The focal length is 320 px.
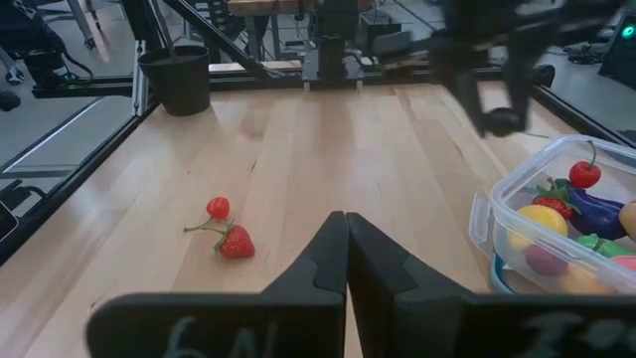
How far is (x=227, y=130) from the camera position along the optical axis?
55.0 cm

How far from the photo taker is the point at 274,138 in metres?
0.519

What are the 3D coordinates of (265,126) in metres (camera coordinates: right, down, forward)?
(-0.089, -0.088, 0.554)

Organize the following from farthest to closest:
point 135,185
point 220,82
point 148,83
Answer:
point 220,82 → point 148,83 → point 135,185

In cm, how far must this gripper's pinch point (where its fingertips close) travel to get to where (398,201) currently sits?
28.5

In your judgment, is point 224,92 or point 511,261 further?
point 224,92

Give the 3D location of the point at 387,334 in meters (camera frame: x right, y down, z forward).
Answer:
(0.015, 0.033, 0.067)

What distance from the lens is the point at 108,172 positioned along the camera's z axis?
0.461 metres

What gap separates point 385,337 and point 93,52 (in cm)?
447.8

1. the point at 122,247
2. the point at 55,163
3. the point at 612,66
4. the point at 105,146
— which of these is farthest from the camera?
the point at 612,66

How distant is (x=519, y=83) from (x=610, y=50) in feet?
11.995

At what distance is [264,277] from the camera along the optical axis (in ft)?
0.992

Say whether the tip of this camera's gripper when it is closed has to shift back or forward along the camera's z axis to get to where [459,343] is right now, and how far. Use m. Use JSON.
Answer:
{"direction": "back", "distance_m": 0.070}

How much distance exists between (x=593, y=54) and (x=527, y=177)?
382.6 cm

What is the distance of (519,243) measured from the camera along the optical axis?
0.259 metres

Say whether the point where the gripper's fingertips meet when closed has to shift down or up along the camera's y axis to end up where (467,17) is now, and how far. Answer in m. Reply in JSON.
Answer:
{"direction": "up", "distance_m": 0.151}

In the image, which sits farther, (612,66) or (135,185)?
(612,66)

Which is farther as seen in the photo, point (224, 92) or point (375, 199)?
point (224, 92)

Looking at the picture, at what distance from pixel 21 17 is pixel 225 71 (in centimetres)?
38.4

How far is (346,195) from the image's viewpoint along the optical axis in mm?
394

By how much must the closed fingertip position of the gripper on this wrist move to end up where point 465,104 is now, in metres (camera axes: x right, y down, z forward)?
(0.114, -0.080, 0.161)

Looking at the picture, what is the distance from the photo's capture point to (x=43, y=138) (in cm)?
244.2

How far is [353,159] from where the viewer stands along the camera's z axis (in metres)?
0.458

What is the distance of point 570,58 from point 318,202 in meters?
3.963

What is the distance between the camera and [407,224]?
1.148ft

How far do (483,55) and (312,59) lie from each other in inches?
19.06

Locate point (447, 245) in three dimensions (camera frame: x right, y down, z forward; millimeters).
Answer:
(131, 68, 325)
